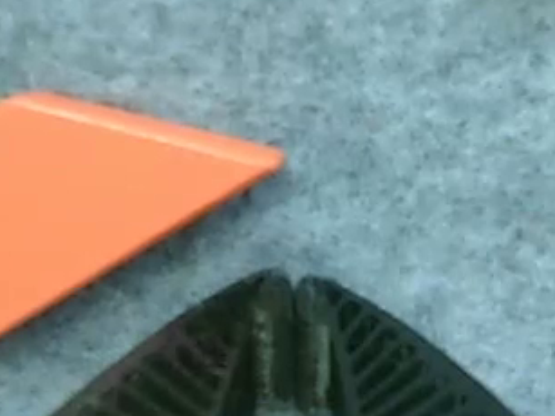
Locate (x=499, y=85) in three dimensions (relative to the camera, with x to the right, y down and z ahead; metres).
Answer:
(0.031, -0.017, 0.109)

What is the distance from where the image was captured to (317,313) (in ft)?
0.361

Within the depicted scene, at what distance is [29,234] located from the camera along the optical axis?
10.7 centimetres

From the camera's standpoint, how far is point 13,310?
110 millimetres

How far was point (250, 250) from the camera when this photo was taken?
0.117 metres

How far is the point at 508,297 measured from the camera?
0.385 feet

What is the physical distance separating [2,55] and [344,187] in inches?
1.93

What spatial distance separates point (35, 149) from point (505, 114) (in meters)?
0.062

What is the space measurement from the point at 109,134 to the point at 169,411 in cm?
3.4

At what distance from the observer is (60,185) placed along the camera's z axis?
0.345 feet

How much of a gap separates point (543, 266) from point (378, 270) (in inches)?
0.94

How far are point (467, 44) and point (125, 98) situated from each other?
1.85 inches

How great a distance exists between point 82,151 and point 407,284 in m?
0.049

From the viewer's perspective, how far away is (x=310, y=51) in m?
0.109

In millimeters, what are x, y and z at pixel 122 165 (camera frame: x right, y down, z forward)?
(-19, -5, 104)

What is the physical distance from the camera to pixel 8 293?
0.109m

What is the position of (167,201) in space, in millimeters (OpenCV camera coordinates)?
(-14, -1, 105)

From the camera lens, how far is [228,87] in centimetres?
11.1
